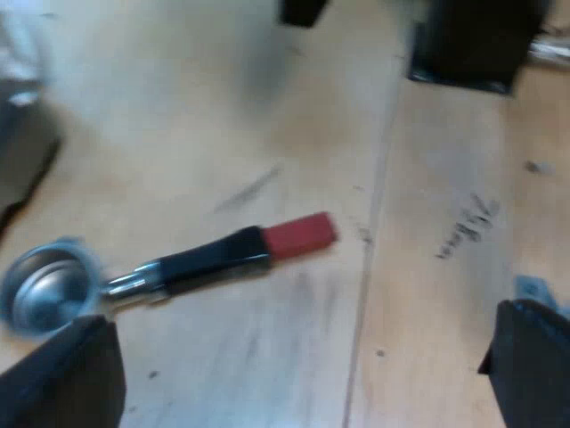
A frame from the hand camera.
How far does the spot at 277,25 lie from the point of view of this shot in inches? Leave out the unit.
20
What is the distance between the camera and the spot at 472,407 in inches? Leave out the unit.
13
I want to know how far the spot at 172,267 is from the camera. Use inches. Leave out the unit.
14
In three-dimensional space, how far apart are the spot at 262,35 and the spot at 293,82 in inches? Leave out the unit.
3
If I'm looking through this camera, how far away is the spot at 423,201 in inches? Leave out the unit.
16
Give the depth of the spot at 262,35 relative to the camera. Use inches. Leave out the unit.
20
